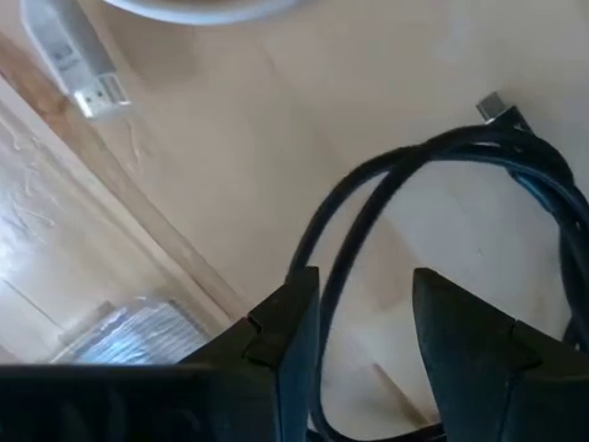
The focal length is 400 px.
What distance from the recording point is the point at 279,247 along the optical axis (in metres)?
0.17

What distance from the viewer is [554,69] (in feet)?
0.42

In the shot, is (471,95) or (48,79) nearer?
(471,95)

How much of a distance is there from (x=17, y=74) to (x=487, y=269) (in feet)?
0.67

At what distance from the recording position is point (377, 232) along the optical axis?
16.2 cm

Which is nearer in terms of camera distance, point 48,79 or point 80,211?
point 48,79

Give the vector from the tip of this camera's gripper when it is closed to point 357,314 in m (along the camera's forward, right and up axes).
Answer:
(0.070, 0.008, -0.022)

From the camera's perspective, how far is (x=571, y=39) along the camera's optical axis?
0.406 ft

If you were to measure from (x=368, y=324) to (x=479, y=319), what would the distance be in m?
0.11

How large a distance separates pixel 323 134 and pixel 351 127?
0.01 m

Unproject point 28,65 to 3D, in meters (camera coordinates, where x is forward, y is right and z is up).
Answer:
(0.161, -0.101, 0.059)

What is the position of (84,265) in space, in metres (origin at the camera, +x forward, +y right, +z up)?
(0.193, -0.097, -0.021)

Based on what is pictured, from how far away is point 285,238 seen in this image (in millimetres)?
170

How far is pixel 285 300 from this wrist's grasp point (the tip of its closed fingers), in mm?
33

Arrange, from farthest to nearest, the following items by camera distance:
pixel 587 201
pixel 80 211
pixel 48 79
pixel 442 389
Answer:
pixel 80 211 > pixel 48 79 > pixel 587 201 > pixel 442 389

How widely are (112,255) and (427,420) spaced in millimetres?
173

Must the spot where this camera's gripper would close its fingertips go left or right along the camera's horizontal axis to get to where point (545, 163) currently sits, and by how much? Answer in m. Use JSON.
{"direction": "right", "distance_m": 0.068}

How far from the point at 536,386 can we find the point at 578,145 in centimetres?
12.1

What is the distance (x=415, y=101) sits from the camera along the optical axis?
0.14 meters

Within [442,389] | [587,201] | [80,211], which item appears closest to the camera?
[442,389]

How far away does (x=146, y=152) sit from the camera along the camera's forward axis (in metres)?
0.17

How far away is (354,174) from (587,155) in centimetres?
8.6

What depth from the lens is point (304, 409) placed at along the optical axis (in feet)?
0.29

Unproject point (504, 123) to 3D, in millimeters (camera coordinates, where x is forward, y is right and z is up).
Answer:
(134, 75, 35)

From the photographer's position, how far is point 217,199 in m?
0.17

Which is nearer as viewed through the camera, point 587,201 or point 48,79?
point 587,201

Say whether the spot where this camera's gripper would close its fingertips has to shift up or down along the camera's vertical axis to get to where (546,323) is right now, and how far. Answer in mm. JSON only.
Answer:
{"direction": "down", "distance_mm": 25}
